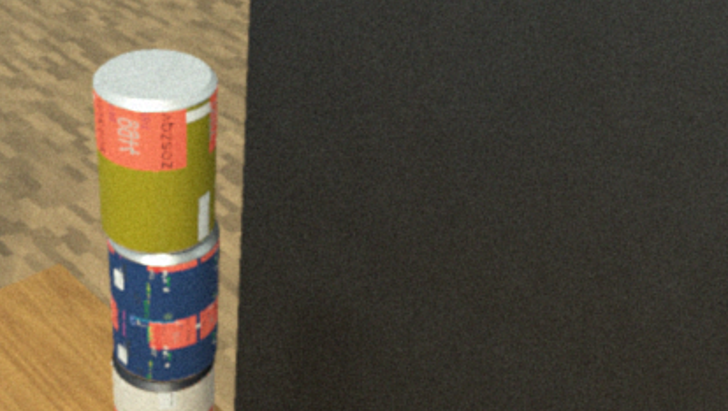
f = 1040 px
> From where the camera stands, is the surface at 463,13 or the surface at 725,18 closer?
the surface at 725,18
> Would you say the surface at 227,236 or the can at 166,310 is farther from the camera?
the surface at 227,236
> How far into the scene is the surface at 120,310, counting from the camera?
673 mm
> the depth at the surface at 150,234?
626 mm
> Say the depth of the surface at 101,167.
619 mm
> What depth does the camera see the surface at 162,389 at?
700 mm
